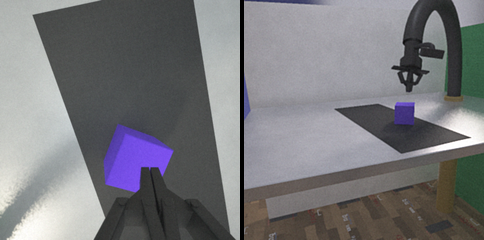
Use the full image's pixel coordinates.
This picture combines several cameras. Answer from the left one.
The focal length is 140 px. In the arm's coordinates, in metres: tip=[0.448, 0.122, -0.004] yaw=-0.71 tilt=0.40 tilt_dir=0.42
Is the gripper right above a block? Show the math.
Block: pixel (133, 157)
Going straight down, the gripper lands at: (135, 154)
Offset right in the image: about -0.002 m
Offset up in the image: about -0.003 m
Image right, in the arm's axes = (cos(yaw), sin(yaw)) = (cos(-0.71), sin(-0.71)) = (0.758, -0.652)
Image up, in the arm's axes = (-sin(yaw), cos(yaw)) = (0.652, 0.758)
Move = offset right * image right + offset up * image up = -0.002 * (0.758, -0.652) + (-0.003) * (0.652, 0.758) = (-0.003, -0.001) m
New position = tip + move = (0.448, 0.122) + (-0.003, -0.001) = (0.445, 0.121) m
Length of the move = sqrt((-0.003)^2 + (-0.001)^2) = 0.003 m
Lined up (within 0.02 m)? 0.003 < 0.02, so yes
